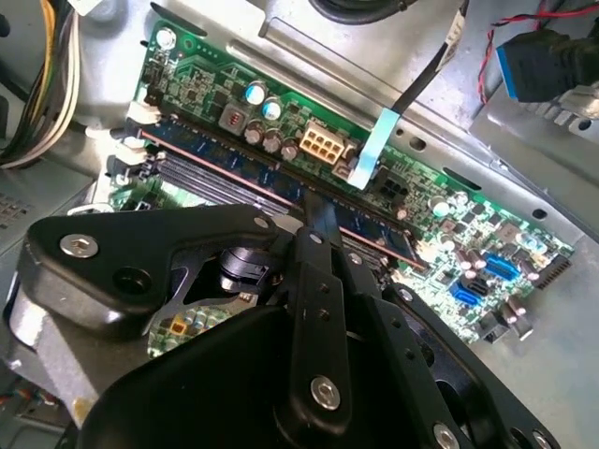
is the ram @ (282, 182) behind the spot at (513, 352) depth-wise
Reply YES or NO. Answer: NO
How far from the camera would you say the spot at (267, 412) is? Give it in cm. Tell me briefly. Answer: The spot at (267, 412) sits 6.3 cm from the camera.
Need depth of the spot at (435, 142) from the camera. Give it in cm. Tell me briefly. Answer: Looking through the camera, the spot at (435, 142) is about 18.7 cm away.
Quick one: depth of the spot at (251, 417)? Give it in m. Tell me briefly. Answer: The camera sees the spot at (251, 417) at a depth of 0.060 m.
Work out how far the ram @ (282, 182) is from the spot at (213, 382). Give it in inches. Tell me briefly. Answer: A string stretched from the ram @ (282, 182) to the spot at (213, 382) would measure 4.4 in.
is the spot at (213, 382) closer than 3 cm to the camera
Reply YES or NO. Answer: NO
